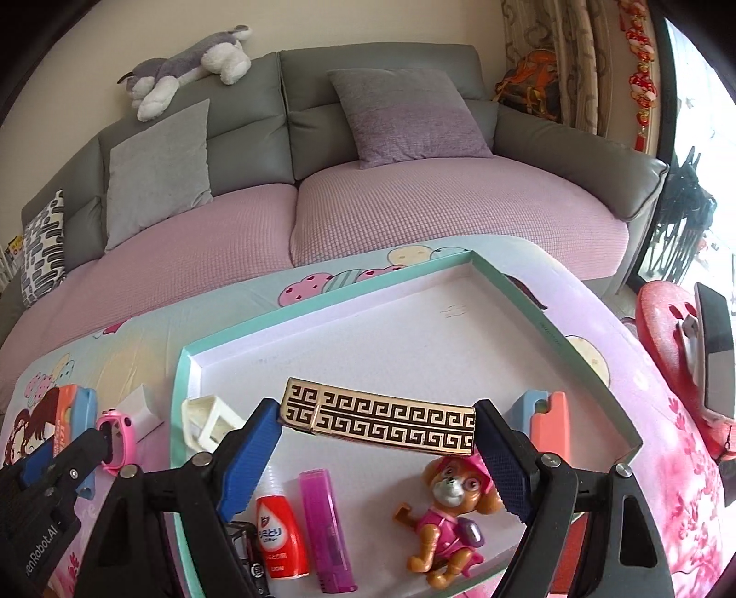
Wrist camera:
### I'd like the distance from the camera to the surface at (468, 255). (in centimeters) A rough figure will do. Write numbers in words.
Twenty-six centimetres.

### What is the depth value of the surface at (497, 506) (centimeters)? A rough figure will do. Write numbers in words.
Eleven centimetres.

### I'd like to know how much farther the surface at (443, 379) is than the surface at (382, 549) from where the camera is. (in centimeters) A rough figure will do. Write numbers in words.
Seven centimetres.

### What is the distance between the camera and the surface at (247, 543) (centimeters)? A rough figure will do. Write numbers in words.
Eleven centimetres.

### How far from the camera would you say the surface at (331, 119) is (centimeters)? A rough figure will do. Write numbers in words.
Sixty-eight centimetres.

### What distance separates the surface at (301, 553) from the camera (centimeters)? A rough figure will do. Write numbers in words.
Eleven centimetres.

